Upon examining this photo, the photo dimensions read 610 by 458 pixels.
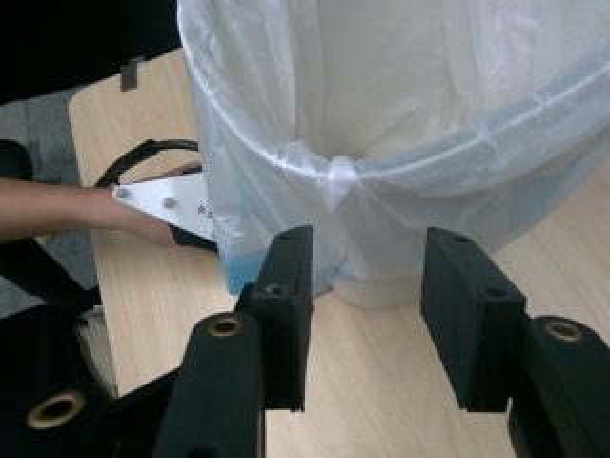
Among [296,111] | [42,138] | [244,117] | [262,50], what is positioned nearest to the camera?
[244,117]

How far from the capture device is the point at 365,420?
33.0cm

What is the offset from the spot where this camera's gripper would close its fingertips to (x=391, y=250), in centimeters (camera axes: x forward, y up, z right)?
(6.9, -0.3, 2.3)

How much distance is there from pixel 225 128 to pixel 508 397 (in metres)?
0.137

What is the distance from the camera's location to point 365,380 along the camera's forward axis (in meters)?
0.343

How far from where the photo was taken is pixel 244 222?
0.648 ft

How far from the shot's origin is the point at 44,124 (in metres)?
1.498

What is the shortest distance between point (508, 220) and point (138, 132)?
1.479 ft

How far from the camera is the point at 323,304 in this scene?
0.376 m

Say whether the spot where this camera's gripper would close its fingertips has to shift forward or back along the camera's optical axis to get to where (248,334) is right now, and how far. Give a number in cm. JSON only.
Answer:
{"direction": "back", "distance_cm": 4.3}

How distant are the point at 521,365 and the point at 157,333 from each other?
37.5 centimetres

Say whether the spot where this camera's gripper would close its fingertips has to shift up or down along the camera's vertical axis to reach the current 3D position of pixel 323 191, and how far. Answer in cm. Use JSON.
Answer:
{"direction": "up", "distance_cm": 2.0}

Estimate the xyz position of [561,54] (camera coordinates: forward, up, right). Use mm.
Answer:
(220, 96, 142)

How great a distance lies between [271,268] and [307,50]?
0.222 m

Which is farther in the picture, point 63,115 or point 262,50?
point 63,115

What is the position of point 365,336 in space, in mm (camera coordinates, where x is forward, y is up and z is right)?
(357, -94, 53)

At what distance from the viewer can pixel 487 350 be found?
7.4 centimetres

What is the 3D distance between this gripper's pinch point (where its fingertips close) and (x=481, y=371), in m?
0.045

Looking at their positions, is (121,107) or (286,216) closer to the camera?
(286,216)

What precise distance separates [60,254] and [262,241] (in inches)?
49.77

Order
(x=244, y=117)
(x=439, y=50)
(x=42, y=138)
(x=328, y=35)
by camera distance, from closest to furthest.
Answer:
1. (x=244, y=117)
2. (x=328, y=35)
3. (x=439, y=50)
4. (x=42, y=138)

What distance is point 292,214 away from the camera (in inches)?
7.31

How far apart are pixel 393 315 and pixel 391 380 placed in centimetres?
5.4

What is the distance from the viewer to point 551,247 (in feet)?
1.175

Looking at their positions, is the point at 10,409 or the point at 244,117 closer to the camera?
the point at 244,117

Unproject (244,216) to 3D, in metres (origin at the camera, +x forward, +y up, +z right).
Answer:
(0.195, 0.006, -0.028)

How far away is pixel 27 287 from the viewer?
62.0 cm
